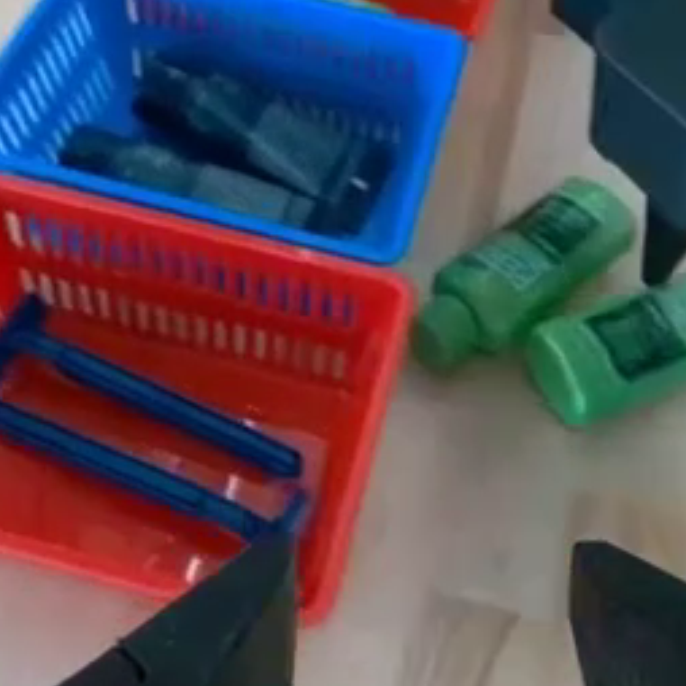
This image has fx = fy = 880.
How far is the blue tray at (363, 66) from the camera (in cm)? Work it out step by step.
True size: about 16.1 cm
Opposite edges: (5, 46), (435, 153)
Size in the image = sqrt((435 - 5)^2 + (153 - 46)^2) = 443 px
Depth = focal length * true size / size in the image = 880 * 16.1 / 443 = 32.0 cm
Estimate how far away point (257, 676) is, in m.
0.082
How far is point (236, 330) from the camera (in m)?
0.312
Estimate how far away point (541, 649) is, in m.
0.310
